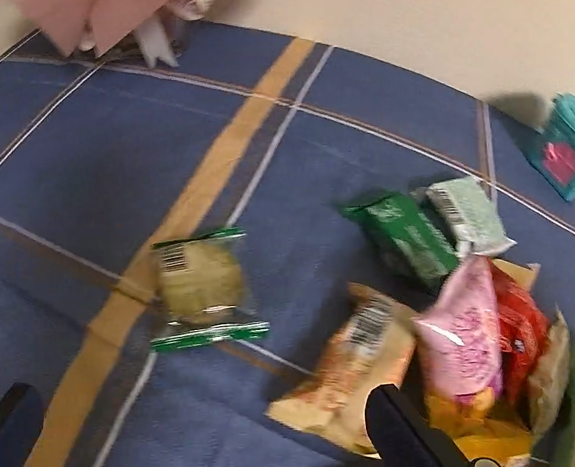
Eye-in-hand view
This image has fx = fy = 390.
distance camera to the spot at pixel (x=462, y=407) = 18.1 cm
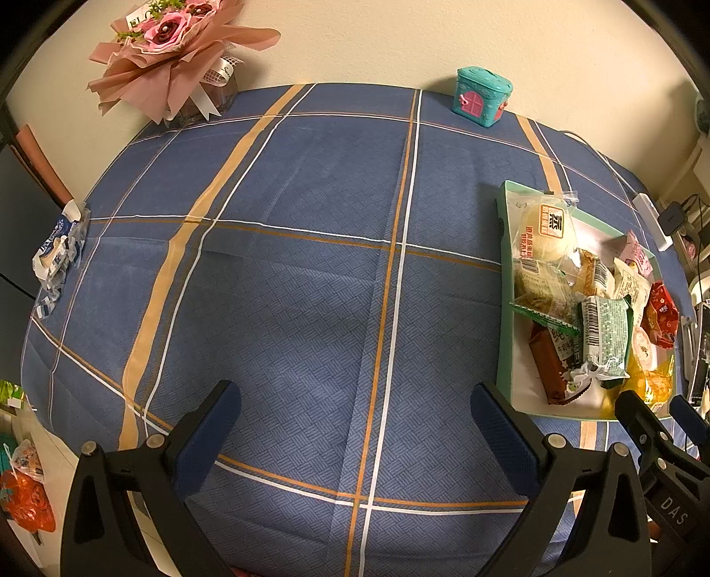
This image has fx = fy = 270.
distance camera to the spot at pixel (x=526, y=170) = 28.3 cm
